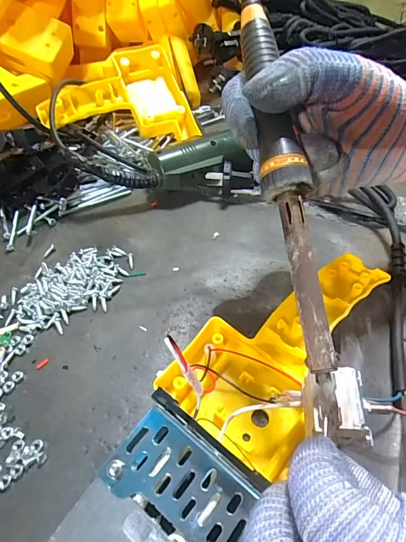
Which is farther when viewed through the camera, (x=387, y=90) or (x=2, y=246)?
(x=2, y=246)

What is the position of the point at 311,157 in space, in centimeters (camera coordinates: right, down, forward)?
(5.7, -6.0, 19.8)

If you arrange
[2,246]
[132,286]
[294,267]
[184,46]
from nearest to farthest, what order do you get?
[294,267], [132,286], [2,246], [184,46]

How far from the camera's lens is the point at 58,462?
21.4 centimetres

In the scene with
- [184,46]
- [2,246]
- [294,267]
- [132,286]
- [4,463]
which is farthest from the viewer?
[184,46]

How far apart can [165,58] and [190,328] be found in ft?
1.080

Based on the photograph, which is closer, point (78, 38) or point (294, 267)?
point (294, 267)

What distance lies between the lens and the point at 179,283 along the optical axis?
0.298m

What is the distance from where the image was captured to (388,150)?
0.216 metres

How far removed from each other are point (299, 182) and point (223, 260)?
14.3cm

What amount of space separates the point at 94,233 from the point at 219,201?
0.399 feet

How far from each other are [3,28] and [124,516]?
0.487 metres

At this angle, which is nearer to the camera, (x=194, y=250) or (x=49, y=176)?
(x=194, y=250)

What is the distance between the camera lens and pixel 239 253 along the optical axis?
1.046ft

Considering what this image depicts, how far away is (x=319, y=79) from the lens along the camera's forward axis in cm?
17.7

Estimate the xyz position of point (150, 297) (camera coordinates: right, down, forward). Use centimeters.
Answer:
(-4.1, 2.1, 29.1)

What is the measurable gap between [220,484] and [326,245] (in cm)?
21.4

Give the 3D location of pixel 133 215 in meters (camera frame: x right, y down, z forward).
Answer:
(-0.066, -0.053, 0.354)

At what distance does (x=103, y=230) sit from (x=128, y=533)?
0.235m

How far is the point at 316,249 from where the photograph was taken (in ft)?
1.069

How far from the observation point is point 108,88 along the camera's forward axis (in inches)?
16.40

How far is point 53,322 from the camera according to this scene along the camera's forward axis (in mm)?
272

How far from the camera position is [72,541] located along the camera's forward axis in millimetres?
173
